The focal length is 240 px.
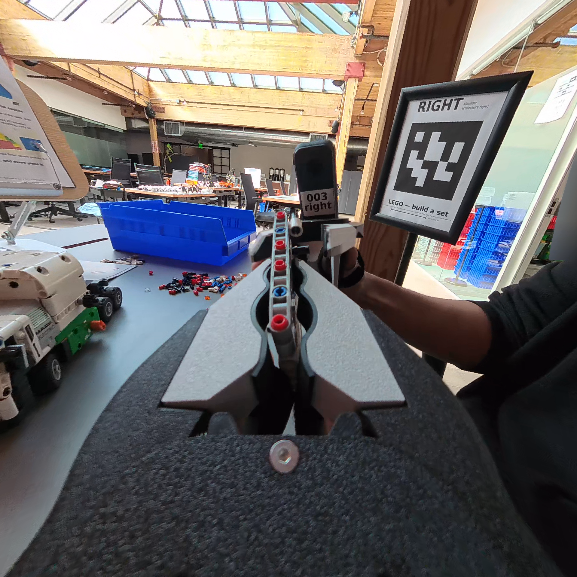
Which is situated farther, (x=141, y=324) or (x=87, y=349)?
(x=141, y=324)

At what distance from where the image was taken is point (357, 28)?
3694 millimetres

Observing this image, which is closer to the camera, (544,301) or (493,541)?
(493,541)

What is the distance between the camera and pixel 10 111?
435mm

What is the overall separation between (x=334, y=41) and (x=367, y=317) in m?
6.020

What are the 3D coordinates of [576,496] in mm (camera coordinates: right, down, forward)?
(230, 166, 193)

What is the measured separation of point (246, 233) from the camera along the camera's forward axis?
1.985 feet

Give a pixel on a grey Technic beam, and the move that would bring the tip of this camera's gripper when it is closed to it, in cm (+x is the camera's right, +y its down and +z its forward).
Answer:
(279,305), offset (-0.3, 2.0, -6.6)

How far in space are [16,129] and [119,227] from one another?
0.215m

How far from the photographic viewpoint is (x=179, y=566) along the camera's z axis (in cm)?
3.7

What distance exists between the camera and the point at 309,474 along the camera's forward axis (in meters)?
0.047

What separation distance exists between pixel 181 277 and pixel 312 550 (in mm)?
462

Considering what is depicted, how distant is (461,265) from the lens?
304.8cm

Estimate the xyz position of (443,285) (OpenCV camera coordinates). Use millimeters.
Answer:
(1899, -39, 2974)

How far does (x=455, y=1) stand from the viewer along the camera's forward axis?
59.4cm

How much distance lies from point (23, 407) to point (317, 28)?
696.5cm

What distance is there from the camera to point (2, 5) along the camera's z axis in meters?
4.372

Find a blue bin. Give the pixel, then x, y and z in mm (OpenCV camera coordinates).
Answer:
[178,230], at (-230, -120, 505)

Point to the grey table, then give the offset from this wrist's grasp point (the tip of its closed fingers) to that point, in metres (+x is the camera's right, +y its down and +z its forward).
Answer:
(140, 327), offset (-0.179, 0.062, 0.141)

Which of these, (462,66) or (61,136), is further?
(462,66)
